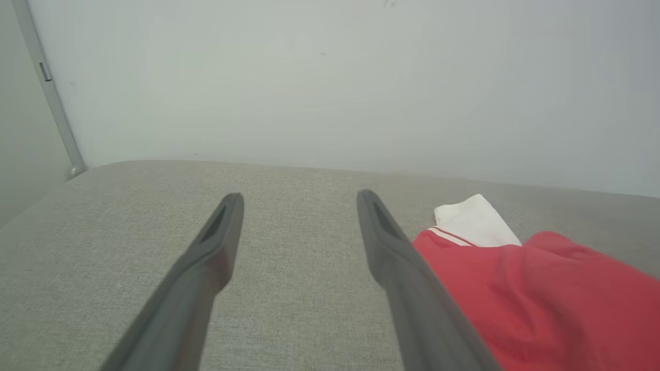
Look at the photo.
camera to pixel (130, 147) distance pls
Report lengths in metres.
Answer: 0.617
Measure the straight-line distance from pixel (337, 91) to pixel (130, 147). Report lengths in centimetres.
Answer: 48.0
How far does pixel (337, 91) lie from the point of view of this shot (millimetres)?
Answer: 561
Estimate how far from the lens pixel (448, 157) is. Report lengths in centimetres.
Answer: 64.1
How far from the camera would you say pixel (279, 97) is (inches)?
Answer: 22.3
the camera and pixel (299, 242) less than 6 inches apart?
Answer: No
